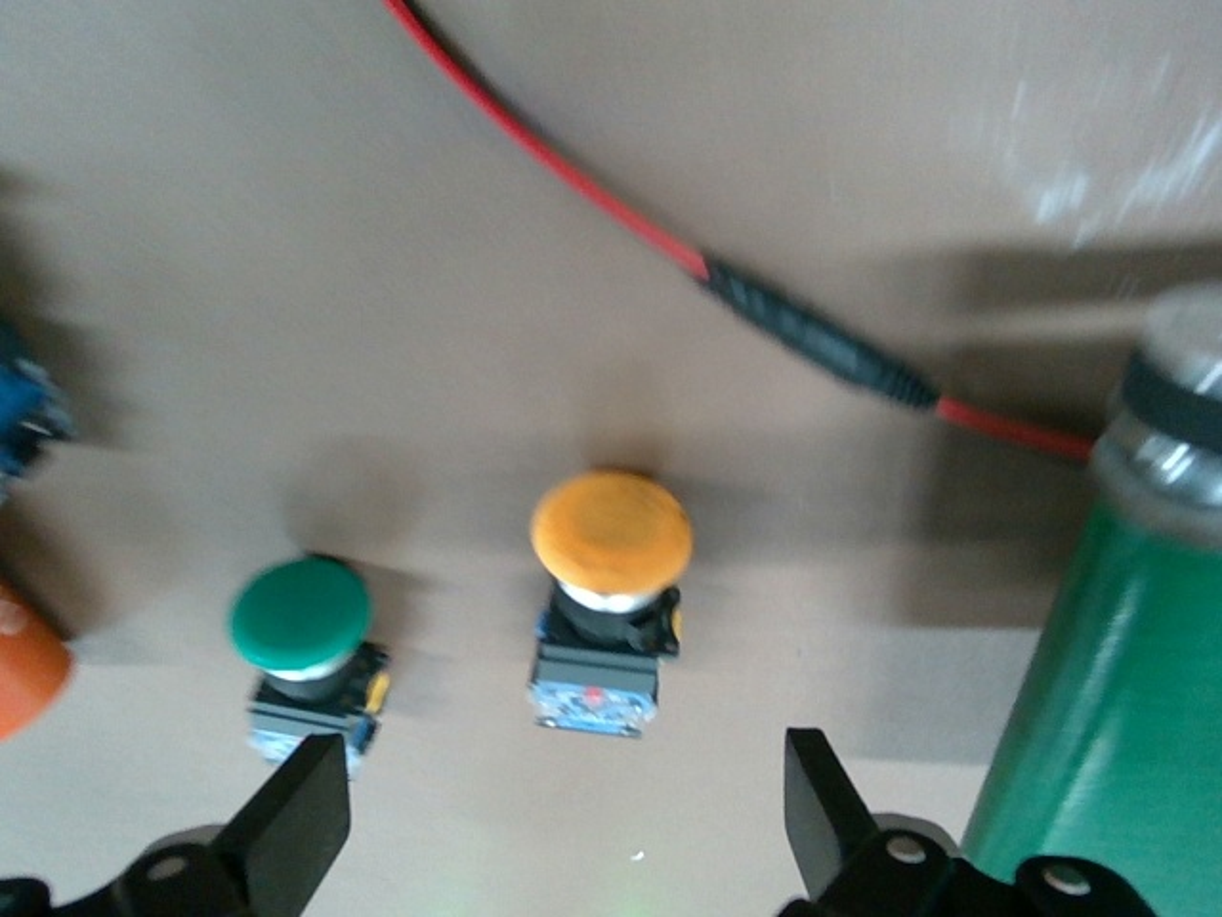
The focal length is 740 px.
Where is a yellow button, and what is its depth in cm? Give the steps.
Pixel: (608, 533)
Edge pixels: (531, 533), (690, 533)
Span in the image = 690 - 531 = 159 px
Actual span ≈ 3.9 cm
Distance = focal length · actual span / span in the image = 740 · 3.9 / 159 = 18.2 cm
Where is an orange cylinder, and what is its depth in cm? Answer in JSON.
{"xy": [35, 660], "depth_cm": 24.6}
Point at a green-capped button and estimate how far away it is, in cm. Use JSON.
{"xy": [302, 612], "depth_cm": 21.5}
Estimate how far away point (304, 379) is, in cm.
18.9
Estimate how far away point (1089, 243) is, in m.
0.147
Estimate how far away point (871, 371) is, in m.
0.164
